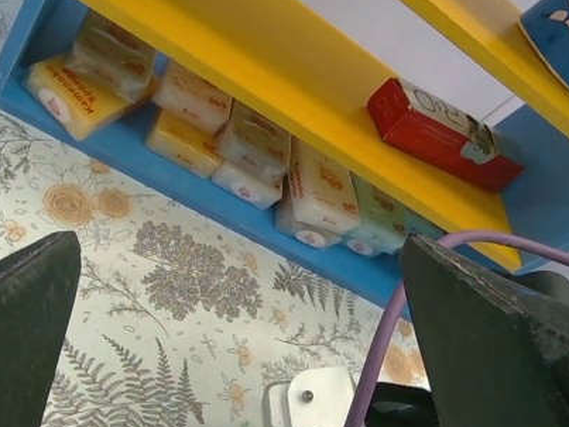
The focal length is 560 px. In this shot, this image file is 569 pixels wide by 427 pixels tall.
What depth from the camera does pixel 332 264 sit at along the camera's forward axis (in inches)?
23.05

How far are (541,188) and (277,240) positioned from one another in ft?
0.902

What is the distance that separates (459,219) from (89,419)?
35.9 cm

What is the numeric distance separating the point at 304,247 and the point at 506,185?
229mm

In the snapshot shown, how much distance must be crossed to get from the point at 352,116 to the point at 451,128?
94 millimetres

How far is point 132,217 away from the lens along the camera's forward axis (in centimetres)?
46.5

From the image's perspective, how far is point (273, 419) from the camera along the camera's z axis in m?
0.275

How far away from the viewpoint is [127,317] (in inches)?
16.27

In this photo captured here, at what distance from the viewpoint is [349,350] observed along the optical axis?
55.4cm

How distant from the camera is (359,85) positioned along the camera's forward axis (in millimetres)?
544

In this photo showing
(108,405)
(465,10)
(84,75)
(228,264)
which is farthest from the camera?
(228,264)

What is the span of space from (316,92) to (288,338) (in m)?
0.222

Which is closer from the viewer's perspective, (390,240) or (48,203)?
(48,203)

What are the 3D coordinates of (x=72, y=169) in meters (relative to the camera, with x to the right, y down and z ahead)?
(-0.176, -0.036, 0.449)

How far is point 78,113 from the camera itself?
0.436 metres

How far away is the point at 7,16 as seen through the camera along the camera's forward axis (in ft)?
1.600

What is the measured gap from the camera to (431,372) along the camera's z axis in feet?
0.437

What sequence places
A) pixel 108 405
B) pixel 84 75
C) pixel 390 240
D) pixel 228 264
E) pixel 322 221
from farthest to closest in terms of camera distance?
pixel 390 240
pixel 322 221
pixel 228 264
pixel 84 75
pixel 108 405

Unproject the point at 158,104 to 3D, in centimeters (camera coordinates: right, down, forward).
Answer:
(-11.5, -10.0, 49.8)

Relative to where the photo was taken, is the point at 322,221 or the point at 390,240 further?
the point at 390,240

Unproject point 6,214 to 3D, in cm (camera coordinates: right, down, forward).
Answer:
(-20.3, 0.1, 39.0)

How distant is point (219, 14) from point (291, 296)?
0.268 m

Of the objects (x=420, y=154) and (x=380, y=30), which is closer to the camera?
(x=420, y=154)
